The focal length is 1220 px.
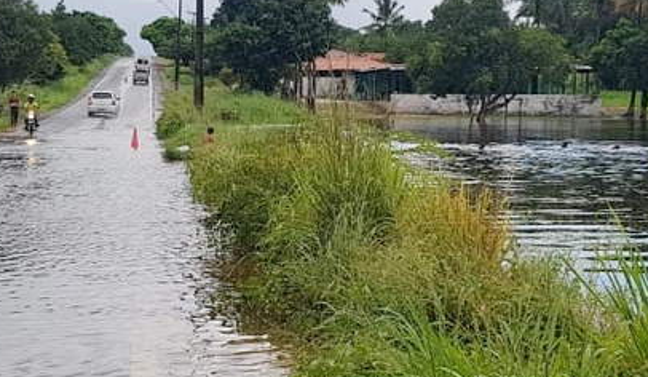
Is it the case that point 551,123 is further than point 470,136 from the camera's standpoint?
Yes

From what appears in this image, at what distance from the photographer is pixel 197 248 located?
46.1 feet

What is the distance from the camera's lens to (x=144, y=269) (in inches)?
486

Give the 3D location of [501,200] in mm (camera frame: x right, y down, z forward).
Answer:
(1620, 109, 11169)

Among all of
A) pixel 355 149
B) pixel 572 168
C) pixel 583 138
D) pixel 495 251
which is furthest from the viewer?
pixel 583 138

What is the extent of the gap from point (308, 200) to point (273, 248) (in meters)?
0.65

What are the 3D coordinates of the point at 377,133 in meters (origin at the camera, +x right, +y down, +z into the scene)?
(0.51, -0.53, 11.74)

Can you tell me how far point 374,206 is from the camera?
10510mm

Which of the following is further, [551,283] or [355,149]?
[355,149]

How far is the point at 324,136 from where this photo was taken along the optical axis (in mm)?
11644

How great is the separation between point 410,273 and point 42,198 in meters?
13.1

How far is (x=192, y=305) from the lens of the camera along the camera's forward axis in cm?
1025

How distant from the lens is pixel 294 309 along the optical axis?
951 centimetres

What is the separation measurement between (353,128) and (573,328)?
4.95 meters

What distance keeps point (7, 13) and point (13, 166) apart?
31.1 m

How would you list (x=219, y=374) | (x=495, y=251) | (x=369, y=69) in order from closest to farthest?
(x=219, y=374) < (x=495, y=251) < (x=369, y=69)

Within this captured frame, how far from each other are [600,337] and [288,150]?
661 centimetres

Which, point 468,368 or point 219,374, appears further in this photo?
point 219,374

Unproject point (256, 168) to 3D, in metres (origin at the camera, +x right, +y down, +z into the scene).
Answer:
(-0.75, -0.22, 13.36)

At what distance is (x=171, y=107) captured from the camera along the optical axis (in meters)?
53.1

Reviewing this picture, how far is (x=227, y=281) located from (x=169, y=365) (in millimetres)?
3551

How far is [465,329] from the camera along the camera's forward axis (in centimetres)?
761

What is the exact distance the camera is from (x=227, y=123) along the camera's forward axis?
39783 millimetres
